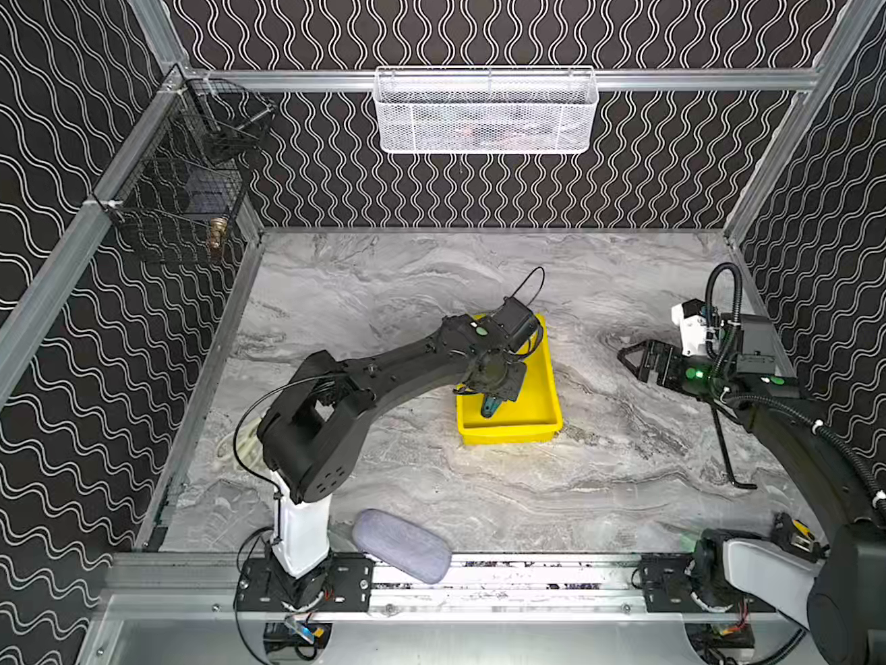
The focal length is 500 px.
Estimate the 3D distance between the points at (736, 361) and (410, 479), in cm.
54.8
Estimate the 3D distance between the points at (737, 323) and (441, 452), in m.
0.524
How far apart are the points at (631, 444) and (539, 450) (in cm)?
16.4
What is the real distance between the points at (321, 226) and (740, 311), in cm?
96.7
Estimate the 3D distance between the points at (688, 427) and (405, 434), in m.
0.515
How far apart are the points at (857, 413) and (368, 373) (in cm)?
85.2
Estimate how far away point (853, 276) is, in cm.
86.9
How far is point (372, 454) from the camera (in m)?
0.888
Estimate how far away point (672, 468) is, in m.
0.879
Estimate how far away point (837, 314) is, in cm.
90.8
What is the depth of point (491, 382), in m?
0.774
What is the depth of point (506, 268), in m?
1.162
